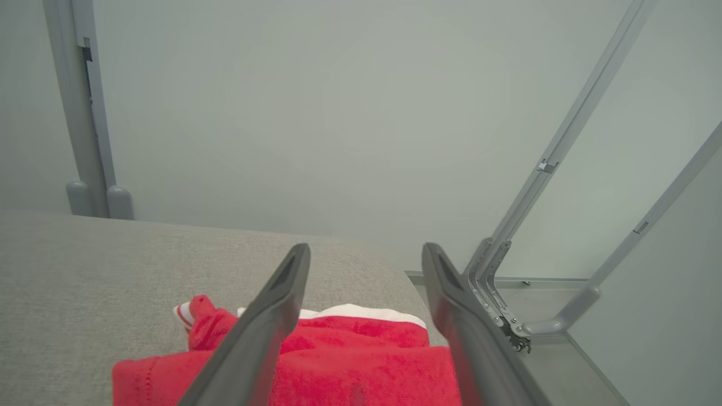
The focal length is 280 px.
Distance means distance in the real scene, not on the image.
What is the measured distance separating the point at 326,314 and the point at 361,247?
0.187 m

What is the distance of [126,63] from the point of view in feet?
1.462

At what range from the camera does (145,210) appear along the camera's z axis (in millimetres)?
576

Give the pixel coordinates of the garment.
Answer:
(361,349)

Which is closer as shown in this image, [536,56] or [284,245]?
[284,245]

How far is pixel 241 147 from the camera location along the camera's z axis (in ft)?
1.822

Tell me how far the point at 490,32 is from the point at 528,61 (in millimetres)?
115

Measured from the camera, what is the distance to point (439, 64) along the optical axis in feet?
1.812

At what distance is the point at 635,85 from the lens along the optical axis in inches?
25.25

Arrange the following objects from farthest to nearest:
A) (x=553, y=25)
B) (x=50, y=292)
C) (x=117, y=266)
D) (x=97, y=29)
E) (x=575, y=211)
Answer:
(x=575, y=211), (x=553, y=25), (x=97, y=29), (x=117, y=266), (x=50, y=292)

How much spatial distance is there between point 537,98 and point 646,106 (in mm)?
331

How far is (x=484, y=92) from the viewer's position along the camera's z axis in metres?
0.601

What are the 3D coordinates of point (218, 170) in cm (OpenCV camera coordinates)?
(-29.1, -11.3, 56.9)

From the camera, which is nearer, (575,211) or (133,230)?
(133,230)

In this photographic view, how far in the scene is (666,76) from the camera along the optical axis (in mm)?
642

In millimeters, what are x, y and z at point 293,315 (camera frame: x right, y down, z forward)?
(-20, 27, 84)

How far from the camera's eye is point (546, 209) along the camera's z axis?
31.50 inches

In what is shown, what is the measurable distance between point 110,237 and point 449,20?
0.630 metres
